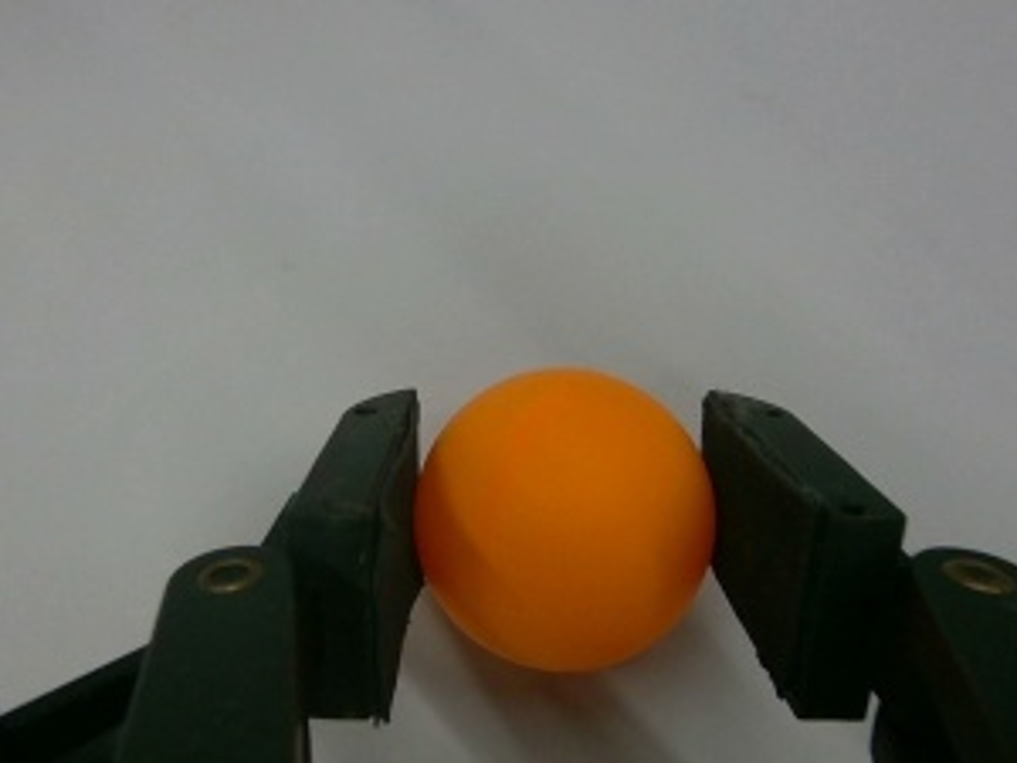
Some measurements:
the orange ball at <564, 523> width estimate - 3.4 cm
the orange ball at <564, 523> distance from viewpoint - 7.6 cm
